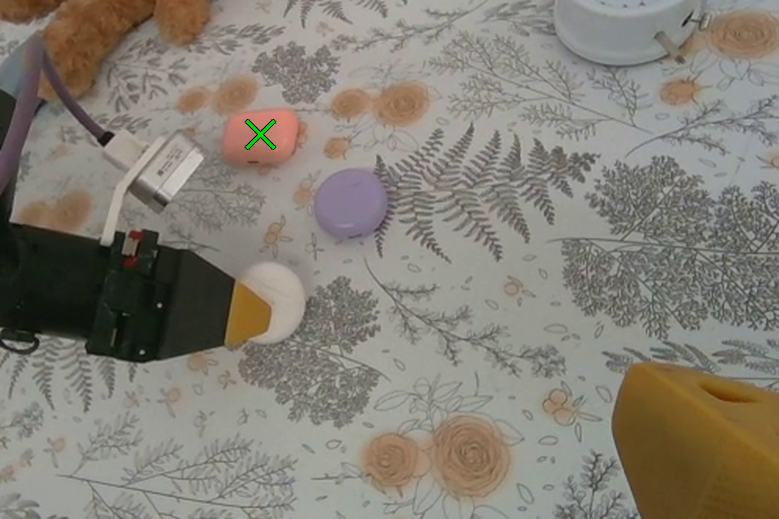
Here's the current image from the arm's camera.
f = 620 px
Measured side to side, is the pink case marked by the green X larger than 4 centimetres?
yep
